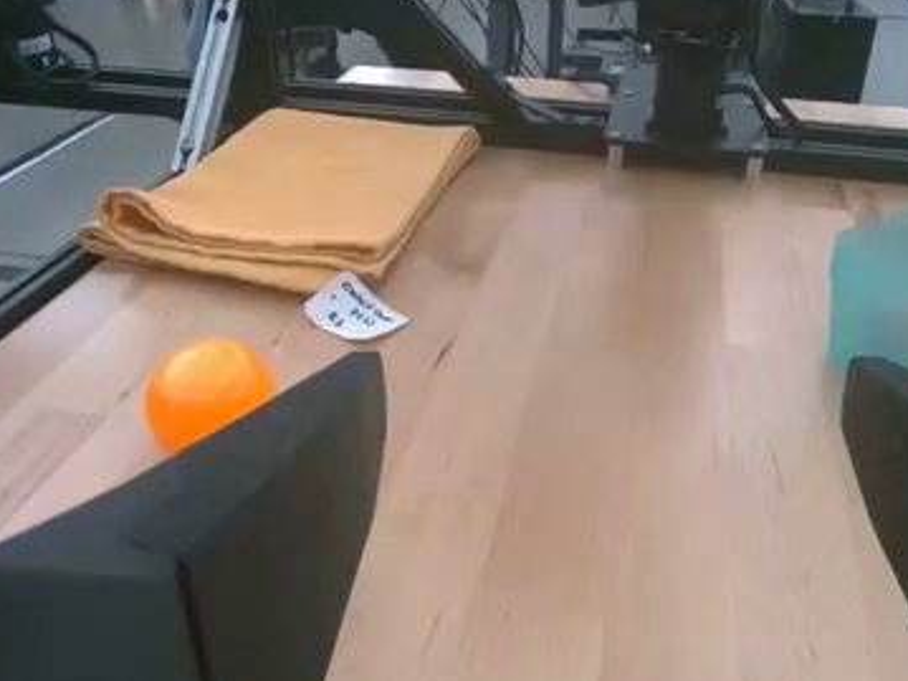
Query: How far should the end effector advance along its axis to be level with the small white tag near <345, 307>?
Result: 12.5 in along the approach axis.
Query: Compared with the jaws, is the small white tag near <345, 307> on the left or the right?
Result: The small white tag near <345, 307>? left.
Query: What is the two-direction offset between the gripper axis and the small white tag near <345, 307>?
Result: You'd move 4.6 in left and 4.7 in down.
